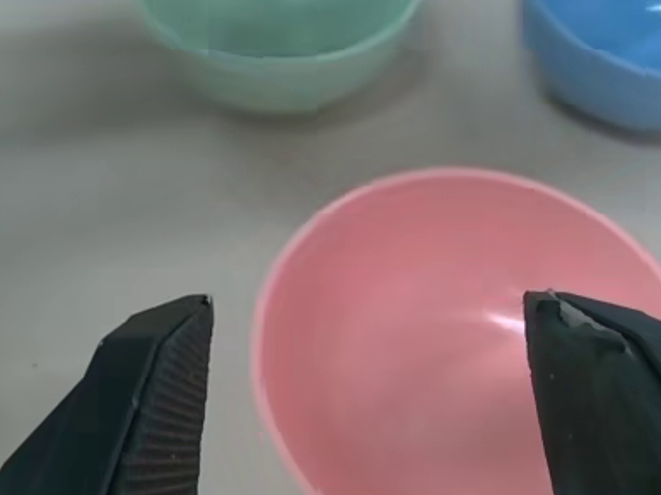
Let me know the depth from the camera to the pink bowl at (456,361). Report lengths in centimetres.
25.1 centimetres
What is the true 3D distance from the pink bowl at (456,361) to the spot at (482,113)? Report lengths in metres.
0.130 metres
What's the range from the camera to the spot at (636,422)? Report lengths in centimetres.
6.9 centimetres
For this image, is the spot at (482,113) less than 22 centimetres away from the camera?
No
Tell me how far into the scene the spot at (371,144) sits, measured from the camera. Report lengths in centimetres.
31.0 centimetres
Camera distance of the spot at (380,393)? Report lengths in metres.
0.242 metres
